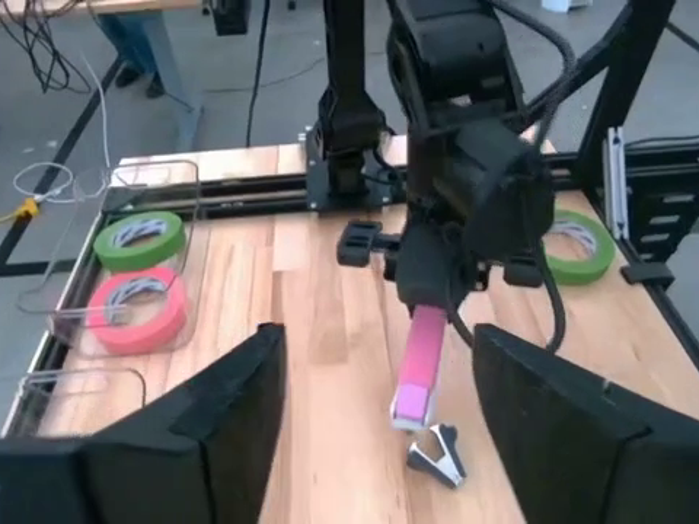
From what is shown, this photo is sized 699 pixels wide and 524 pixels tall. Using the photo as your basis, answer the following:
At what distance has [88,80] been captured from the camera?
2891mm

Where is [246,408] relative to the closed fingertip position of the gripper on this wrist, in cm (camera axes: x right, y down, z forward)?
(-2.4, 0.3, -3.6)

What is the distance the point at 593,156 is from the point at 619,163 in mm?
41

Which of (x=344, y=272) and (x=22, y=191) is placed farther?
(x=22, y=191)

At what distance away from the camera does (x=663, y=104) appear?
2.519 meters

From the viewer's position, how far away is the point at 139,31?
2428 millimetres

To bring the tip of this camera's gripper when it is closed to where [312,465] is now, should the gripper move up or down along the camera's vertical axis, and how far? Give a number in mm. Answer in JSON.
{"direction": "down", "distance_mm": 181}

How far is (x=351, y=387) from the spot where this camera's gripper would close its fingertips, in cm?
42.8

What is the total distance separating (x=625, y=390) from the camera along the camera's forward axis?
0.236 feet

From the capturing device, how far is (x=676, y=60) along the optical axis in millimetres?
2839

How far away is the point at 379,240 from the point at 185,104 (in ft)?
7.628

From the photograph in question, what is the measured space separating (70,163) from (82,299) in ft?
6.856

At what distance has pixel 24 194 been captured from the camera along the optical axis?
2180 millimetres

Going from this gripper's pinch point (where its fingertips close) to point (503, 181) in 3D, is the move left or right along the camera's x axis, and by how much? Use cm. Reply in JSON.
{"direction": "right", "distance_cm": 8.3}

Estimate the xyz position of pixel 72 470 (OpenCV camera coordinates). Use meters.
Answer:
(-0.020, 0.015, 0.034)

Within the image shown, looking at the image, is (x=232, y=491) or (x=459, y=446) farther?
(x=459, y=446)

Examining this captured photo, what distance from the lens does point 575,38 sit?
3.043m

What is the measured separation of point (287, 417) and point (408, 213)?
0.259 m

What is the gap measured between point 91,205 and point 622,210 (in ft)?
6.946

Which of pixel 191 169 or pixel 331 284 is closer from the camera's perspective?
pixel 331 284

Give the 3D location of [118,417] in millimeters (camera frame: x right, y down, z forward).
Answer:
(-252, 169, 505)

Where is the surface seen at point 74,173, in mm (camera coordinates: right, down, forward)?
(-1346, -432, 2276)

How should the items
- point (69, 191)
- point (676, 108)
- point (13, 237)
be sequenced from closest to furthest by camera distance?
point (13, 237)
point (69, 191)
point (676, 108)

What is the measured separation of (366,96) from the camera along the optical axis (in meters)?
0.596

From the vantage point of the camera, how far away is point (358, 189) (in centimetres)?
70.7

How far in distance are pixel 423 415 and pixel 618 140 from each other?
1.654 feet

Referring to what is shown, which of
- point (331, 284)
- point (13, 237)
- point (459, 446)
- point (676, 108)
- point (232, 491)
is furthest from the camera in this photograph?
point (676, 108)
